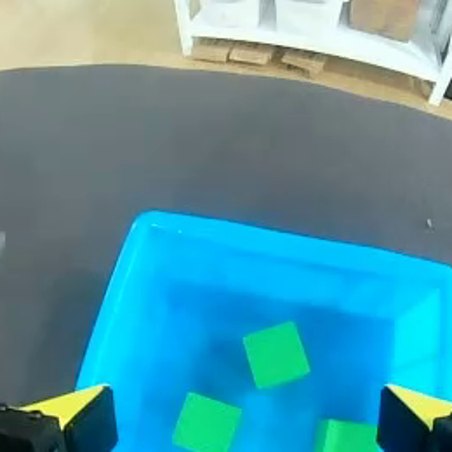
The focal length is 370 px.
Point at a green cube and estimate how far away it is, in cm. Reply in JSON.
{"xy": [277, 357], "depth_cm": 18.6}
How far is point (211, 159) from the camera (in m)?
0.284
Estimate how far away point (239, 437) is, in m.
0.197
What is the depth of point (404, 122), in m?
0.304
